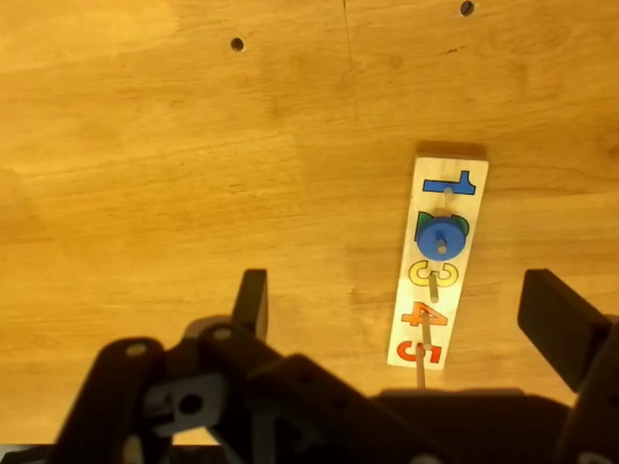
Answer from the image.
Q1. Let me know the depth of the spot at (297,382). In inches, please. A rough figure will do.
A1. 4

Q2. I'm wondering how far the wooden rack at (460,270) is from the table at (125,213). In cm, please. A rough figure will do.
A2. 30

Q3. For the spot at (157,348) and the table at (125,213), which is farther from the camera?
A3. table at (125,213)

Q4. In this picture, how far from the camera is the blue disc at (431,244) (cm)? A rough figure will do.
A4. 39

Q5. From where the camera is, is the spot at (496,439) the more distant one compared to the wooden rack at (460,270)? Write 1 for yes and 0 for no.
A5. 0

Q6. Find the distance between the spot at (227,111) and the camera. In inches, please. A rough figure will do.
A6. 15

